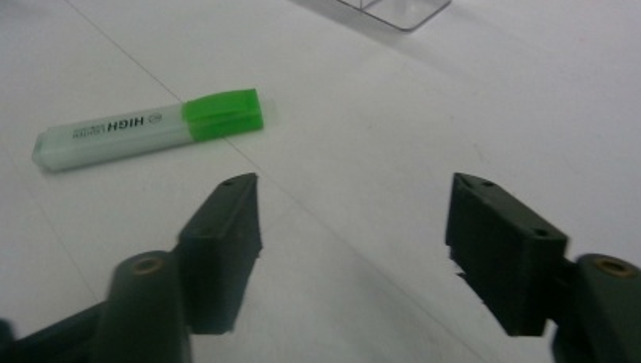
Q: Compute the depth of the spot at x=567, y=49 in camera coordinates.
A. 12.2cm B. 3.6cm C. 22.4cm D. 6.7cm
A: C
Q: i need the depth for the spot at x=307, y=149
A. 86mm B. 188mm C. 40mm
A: B
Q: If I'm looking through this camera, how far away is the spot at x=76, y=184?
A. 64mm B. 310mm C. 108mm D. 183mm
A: D
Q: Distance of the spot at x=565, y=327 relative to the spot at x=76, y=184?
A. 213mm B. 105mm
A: A
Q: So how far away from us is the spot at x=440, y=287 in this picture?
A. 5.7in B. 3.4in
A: A
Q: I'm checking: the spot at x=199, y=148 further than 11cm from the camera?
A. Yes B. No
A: A
